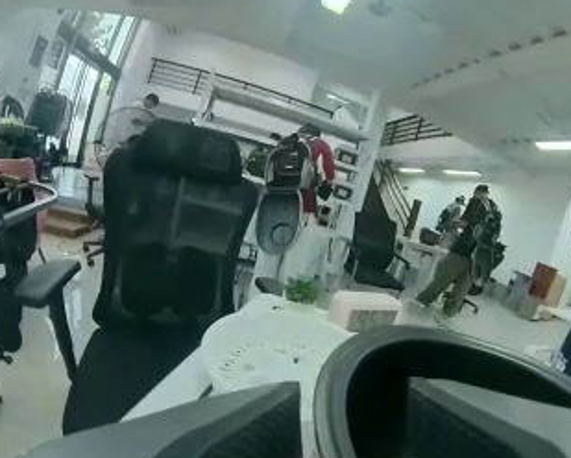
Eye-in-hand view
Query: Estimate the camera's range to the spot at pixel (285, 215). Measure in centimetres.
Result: around 185.7 centimetres
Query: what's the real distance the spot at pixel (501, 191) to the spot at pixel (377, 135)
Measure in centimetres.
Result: around 326.0 centimetres
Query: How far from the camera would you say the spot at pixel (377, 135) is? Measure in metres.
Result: around 3.574 metres
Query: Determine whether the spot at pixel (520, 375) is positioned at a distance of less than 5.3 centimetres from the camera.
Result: no
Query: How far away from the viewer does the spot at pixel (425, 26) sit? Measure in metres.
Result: around 1.867 metres
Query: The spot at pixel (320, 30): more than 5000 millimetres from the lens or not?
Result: no
